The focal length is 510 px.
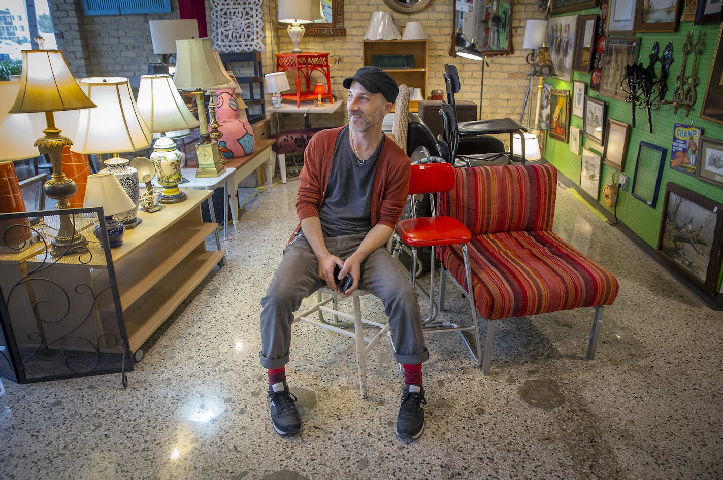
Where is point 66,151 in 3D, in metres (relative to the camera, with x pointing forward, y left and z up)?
(2.68, 1.55, 0.46)

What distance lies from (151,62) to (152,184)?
161 inches

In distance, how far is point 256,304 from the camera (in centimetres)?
304

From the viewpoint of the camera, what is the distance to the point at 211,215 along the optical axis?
3.66 m

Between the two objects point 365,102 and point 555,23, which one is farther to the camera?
point 555,23

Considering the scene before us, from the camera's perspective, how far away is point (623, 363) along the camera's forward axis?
246 centimetres

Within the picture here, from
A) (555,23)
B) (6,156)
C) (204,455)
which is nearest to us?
(204,455)

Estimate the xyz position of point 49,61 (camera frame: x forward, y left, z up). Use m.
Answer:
(2.04, 1.25, 0.71)

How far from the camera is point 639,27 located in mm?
3727

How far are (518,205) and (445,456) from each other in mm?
1408

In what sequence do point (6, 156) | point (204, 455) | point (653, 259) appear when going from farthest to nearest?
1. point (653, 259)
2. point (6, 156)
3. point (204, 455)

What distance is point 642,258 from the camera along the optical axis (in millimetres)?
3629

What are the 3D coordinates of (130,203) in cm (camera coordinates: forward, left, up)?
(238, 108, 17)

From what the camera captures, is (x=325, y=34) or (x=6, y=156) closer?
(x=6, y=156)

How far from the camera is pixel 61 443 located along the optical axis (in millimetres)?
1978

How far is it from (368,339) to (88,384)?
1290mm

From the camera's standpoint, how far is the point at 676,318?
9.36 feet

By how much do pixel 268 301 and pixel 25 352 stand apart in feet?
4.57

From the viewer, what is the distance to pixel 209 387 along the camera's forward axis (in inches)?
90.7

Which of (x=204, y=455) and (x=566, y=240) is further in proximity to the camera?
(x=566, y=240)

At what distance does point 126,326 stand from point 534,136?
4313mm

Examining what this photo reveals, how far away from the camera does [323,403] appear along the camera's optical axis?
86.7 inches

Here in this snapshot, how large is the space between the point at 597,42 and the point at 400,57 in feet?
8.28
